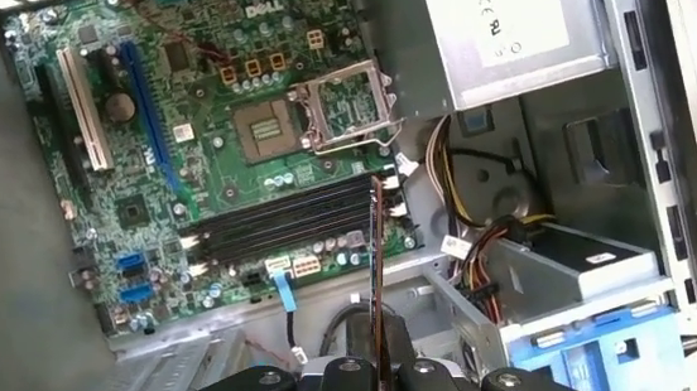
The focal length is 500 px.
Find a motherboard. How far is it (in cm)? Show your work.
Pixel: (217, 126)
Endpoints: (54, 181), (386, 88)
Size in the image = √((386 − 54)² + (181 − 88)²) = 345 px
Real size ≈ 24.9 cm
Distance = focal length × real size / size in the image = 500 × 24.9 / 345 = 36.1 cm
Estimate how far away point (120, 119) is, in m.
0.354
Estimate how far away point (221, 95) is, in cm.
36.3
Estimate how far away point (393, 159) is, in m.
0.376
